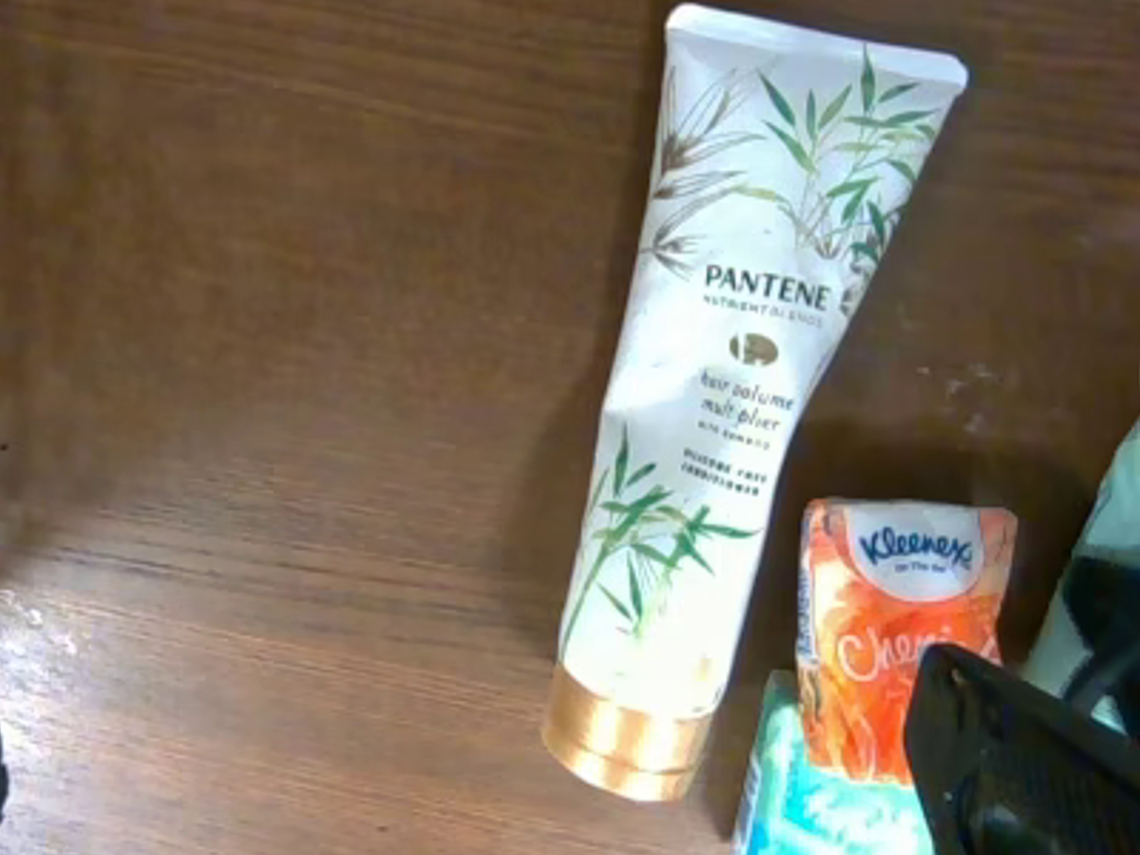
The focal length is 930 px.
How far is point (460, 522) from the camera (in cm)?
29.7
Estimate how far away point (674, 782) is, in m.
0.262
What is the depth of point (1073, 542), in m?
0.272
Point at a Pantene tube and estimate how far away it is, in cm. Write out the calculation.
Pixel: (802, 118)
Endpoints: (669, 796), (820, 32)
Size in pixels = sqrt((820 - 669)^2 + (796 - 32)^2) = 779 px
Actual size: about 21.2 cm
Depth = focal length * actual size / size in pixels = 930 * 21.2 / 779 = 25.3 cm
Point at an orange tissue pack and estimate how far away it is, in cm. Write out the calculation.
Pixel: (902, 560)
Endpoints: (889, 782), (911, 504)
Size in pixels = sqrt((911 - 889)^2 + (782 - 504)^2) = 279 px
Actual size: about 7.8 cm
Depth = focal length * actual size / size in pixels = 930 * 7.8 / 279 = 26.0 cm
